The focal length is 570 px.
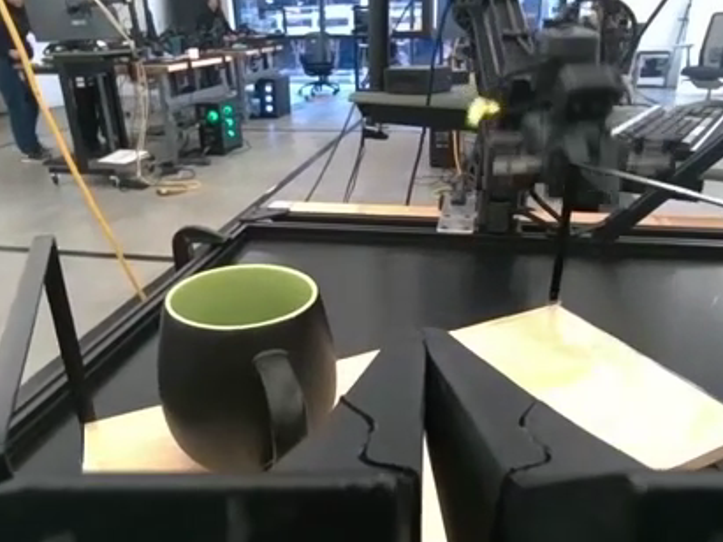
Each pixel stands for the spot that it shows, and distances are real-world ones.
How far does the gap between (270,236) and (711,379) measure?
1.921 ft

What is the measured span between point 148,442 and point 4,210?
4.309 m

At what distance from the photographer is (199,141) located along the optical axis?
5.053 m

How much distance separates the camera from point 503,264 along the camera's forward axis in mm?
722

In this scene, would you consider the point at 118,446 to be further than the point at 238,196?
No

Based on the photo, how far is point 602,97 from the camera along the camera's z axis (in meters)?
0.517

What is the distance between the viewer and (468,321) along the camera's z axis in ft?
1.945

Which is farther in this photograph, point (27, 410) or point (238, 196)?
point (238, 196)

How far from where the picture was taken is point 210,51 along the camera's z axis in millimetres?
4870

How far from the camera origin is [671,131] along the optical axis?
989 mm

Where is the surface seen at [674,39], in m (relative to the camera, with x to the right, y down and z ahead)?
(2.444, -1.805, 4.336)

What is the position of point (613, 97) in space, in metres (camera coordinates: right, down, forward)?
(0.232, -0.160, 0.517)

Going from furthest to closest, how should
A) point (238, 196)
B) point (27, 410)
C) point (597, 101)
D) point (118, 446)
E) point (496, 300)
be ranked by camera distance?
point (238, 196) > point (496, 300) > point (597, 101) > point (27, 410) > point (118, 446)

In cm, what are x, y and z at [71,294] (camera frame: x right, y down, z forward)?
(-138.6, 11.3, 273.5)

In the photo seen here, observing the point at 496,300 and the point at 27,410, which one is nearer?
the point at 27,410

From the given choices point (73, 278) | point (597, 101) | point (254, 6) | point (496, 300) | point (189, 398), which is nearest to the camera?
point (189, 398)

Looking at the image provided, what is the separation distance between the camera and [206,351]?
297mm

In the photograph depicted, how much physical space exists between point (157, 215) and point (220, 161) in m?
1.366

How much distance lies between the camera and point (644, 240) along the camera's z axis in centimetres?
74.6

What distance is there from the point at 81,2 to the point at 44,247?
169.17 inches

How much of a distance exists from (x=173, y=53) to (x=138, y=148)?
2.820ft

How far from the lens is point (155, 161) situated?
4574mm

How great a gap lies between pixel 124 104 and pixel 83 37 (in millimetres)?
748
